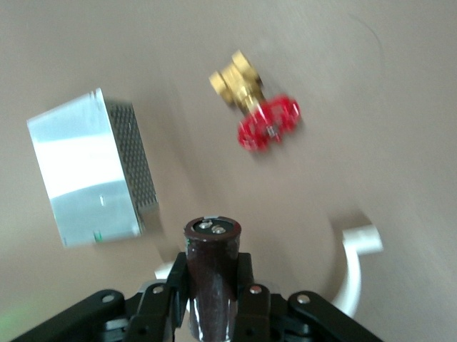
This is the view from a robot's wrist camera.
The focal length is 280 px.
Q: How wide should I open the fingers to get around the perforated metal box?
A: 104 mm
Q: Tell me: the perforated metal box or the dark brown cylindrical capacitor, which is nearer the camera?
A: The dark brown cylindrical capacitor
